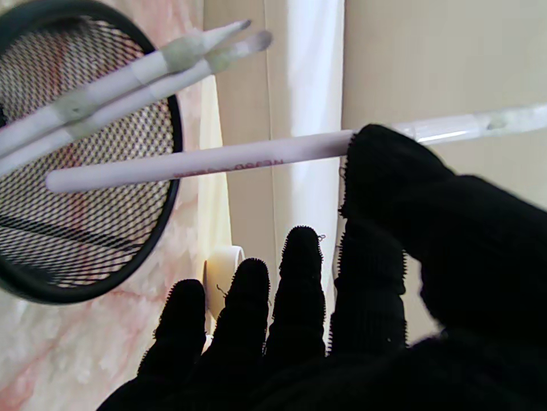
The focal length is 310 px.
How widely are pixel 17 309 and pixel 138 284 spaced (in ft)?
0.393

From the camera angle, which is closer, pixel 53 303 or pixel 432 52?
pixel 53 303

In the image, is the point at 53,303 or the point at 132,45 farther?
the point at 132,45

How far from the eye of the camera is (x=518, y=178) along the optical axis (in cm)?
27.4

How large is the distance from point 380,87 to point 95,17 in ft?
0.897

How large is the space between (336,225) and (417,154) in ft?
0.968

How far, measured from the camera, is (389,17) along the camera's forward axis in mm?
290

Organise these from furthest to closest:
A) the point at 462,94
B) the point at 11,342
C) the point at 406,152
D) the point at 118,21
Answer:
the point at 462,94 > the point at 11,342 > the point at 118,21 > the point at 406,152

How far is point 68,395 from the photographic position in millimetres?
239

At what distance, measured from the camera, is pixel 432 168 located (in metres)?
0.070

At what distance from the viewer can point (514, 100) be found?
0.878 feet

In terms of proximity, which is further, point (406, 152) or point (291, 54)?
point (291, 54)

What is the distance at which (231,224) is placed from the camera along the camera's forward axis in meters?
0.402

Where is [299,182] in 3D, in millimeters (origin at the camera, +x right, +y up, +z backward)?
(30, 26, -344)

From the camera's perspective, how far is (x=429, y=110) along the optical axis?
294 millimetres

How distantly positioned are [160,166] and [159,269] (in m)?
0.262

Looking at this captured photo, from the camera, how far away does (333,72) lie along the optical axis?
1.051ft

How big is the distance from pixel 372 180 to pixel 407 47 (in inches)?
10.95

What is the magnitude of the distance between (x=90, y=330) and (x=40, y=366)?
4.2cm

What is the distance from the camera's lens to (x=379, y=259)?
106 millimetres

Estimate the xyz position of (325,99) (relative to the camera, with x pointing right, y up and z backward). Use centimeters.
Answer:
(5.6, 11.2, -32.6)

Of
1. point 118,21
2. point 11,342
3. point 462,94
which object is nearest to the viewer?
point 118,21

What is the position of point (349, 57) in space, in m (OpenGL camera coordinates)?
(0.078, 0.152, -0.313)
